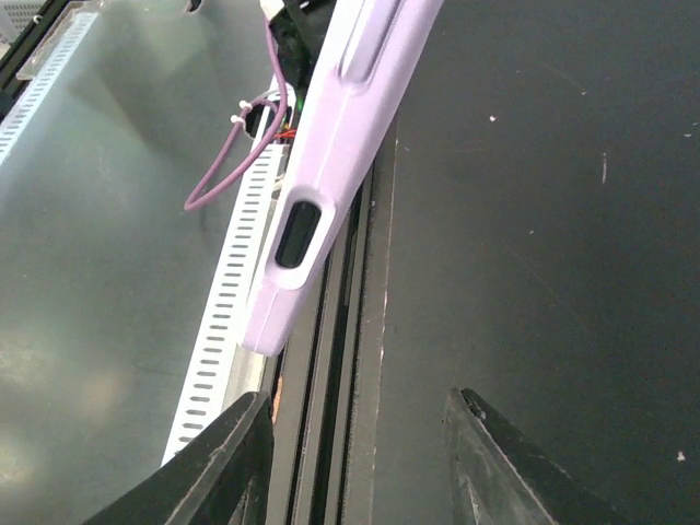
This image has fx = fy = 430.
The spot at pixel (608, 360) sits 13.6 inches from the camera.
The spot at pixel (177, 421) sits 14.2 inches from the camera.
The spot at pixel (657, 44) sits 20.5 inches from the camera.
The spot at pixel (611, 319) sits 14.3 inches from the camera.
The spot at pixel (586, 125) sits 18.5 inches from the camera.
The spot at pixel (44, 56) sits 26.1 inches from the camera.
